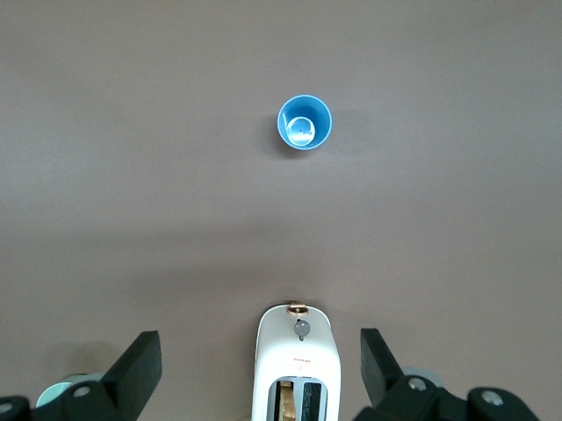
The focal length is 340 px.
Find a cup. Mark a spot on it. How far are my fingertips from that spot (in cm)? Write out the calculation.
Where the fingertips would meet: pixel (260, 335), depth ≈ 16.4 cm
Cup: pixel (305, 117), depth ≈ 60.1 cm
Ahead = object depth − fingertip depth = 60.1 − 16.4 = 43.7 cm
Right of the fingertips ≈ 5.0 cm
Down from the fingertips ≈ -22.6 cm
Total distance = √(ahead² + right² + down²) = √(43.7² + 5.0² + (-22.6)²) = 49.5 cm
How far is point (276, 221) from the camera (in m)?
0.639
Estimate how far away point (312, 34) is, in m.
0.602
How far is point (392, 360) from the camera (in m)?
0.119
